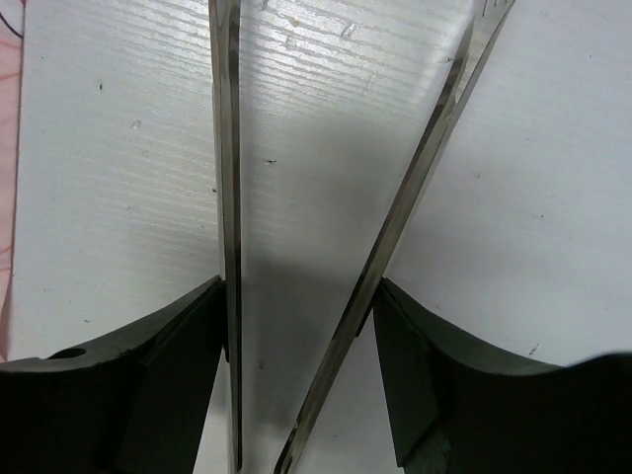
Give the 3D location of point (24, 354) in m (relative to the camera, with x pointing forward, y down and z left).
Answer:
(0.160, 0.047, 0.122)

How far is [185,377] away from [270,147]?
0.259 ft

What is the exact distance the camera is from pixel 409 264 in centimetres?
14.9

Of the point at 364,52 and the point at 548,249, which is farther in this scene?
the point at 548,249

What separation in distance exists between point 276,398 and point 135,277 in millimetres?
78

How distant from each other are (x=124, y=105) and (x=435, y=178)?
0.364 feet

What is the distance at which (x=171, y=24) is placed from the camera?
0.403 ft

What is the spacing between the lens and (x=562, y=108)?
0.13 m

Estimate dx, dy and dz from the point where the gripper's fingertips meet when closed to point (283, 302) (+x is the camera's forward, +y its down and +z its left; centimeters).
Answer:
(0.4, 0.7, 0.7)

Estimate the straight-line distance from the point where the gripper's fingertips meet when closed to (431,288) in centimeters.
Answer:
5.2

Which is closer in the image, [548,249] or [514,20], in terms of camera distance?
[514,20]

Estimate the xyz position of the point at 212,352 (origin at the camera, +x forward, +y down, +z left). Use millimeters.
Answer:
(127, 36, 34)

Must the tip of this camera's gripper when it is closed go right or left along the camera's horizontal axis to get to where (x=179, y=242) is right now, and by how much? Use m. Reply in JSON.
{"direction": "left", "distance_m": 0.045}

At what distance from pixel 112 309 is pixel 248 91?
0.330 feet

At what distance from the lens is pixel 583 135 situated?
0.443 feet

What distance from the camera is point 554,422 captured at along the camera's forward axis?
0.04m

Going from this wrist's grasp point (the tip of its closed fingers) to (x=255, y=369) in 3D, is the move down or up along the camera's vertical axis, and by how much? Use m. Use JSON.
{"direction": "down", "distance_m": 0.037}

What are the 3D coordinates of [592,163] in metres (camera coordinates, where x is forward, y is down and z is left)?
(0.138, -0.029, -0.099)

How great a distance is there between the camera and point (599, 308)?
156mm

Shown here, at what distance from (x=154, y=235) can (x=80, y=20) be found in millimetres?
73

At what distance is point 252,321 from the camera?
15.6 centimetres

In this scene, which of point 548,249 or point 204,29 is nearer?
point 204,29

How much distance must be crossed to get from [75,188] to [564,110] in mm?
175

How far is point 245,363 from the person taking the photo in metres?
0.16

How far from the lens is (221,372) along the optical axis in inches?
6.45
